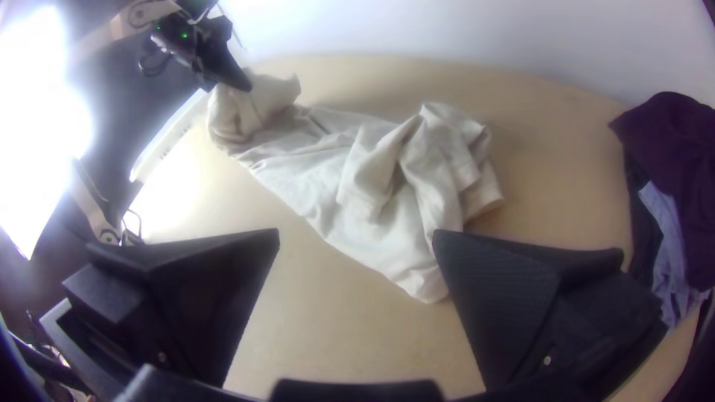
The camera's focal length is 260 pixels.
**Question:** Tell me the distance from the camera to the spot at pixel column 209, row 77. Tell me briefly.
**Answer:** Estimated at 303 mm.

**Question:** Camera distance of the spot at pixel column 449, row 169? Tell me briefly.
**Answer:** Somewhere near 250 mm.

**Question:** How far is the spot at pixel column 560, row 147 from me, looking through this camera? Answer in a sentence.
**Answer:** That's 263 mm.

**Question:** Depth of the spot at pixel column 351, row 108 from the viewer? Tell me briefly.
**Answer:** Somewhere near 442 mm.

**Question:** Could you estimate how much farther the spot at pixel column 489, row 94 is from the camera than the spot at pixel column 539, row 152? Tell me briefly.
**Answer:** About 92 mm further away.

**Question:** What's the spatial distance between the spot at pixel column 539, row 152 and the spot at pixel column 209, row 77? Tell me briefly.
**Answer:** Looks like 461 mm.

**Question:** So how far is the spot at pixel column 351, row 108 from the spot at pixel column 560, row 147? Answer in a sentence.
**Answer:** They're about 344 mm apart.

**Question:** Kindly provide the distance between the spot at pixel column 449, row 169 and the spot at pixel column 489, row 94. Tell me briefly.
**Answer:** Approximately 205 mm.

